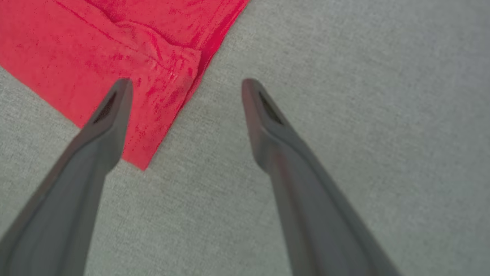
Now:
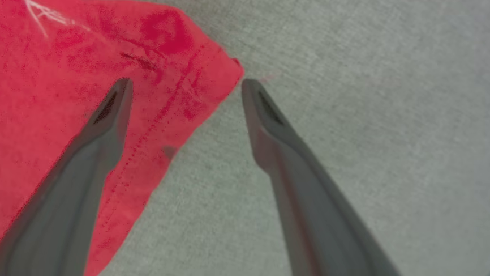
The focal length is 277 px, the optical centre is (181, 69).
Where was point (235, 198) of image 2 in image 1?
[307, 81]
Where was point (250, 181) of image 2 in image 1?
[316, 67]
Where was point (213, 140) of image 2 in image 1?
[287, 33]
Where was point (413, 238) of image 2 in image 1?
[459, 138]
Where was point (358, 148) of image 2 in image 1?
[391, 47]
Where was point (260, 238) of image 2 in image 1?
[330, 120]
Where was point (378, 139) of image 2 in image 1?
[404, 41]
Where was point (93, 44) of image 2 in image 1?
out of view
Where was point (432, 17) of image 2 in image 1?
out of view
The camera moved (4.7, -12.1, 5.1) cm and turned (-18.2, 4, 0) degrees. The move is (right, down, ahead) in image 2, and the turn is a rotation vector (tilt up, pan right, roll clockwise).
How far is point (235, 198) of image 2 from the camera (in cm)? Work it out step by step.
Match in image 1: (307, 81)
Lens distortion: small
Without the rotation = (307, 81) rotated by (18.2, -4, 0) degrees = (288, -8)
Shift in y = -8 - 198 = -206 px
Pixels from centre = -8 - 69 = -77 px
Depth = (focal length * move down - pixels from centre * move ahead) / shift = (277 * (-12.1) - (-77) * 5.1) / (-206) = (-3351.7 - (-392.7)) / (-206) = -2959 / (-206) = 14.4 cm
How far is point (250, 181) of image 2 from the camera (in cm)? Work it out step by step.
Match in image 1: (316, 67)
Lens distortion: small
Without the rotation = (316, 67) rotated by (18.2, -4, 0) degrees = (299, -23)
Shift in y = -23 - 181 = -204 px
Pixels from centre = -23 - 69 = -92 px
Depth = (focal length * move down - pixels from centre * move ahead) / shift = (277 * (-12.1) - (-92) * 5.1) / (-204) = (-3351.7 - (-469.2)) / (-204) = -2882.5 / (-204) = 14.1 cm
